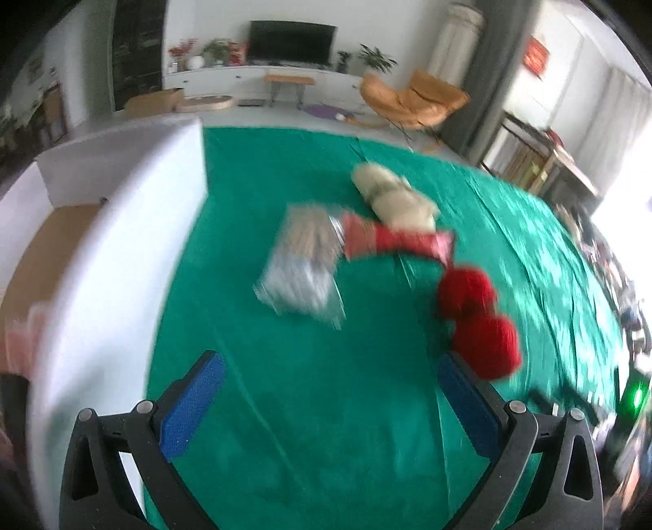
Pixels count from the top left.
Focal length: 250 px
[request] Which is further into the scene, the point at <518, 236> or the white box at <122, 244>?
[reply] the point at <518, 236>
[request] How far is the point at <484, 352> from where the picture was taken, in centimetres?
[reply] Close to 16.6 cm.
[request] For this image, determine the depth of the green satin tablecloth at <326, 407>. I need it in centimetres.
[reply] 16.2 cm or so.
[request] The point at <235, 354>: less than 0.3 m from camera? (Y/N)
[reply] Y
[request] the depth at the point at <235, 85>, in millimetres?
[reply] Somewhere near 1824 mm.
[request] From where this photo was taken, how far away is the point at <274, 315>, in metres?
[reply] Approximately 0.197 m.
